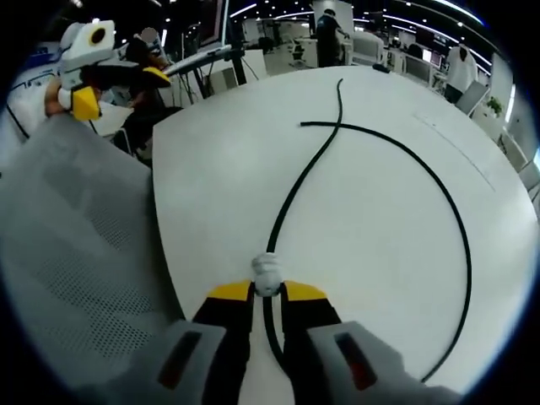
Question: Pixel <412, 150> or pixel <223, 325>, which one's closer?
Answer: Pixel <223, 325>.

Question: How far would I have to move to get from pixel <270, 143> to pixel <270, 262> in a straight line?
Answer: About 0.190 meters.

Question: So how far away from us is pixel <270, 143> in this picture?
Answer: About 0.261 meters.

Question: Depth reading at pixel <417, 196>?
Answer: About 0.170 meters.

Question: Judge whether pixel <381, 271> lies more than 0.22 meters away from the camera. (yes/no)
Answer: No.

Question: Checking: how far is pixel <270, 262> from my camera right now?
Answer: About 0.130 meters.

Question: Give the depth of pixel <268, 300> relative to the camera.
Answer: About 0.127 meters.

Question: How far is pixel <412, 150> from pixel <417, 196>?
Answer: About 0.107 meters.

